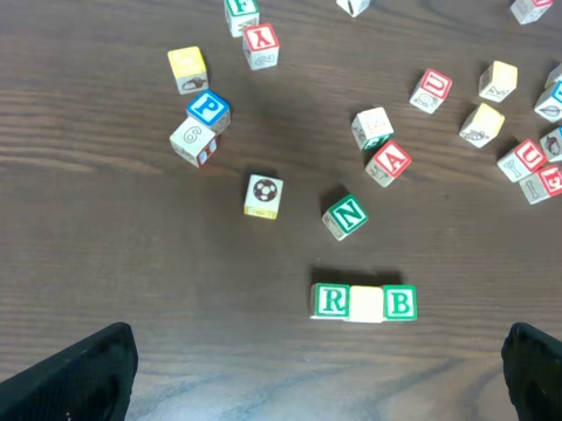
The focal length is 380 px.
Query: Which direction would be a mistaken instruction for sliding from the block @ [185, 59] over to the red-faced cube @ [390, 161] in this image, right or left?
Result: left
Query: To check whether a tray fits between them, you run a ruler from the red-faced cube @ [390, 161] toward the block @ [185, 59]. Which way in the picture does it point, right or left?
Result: left
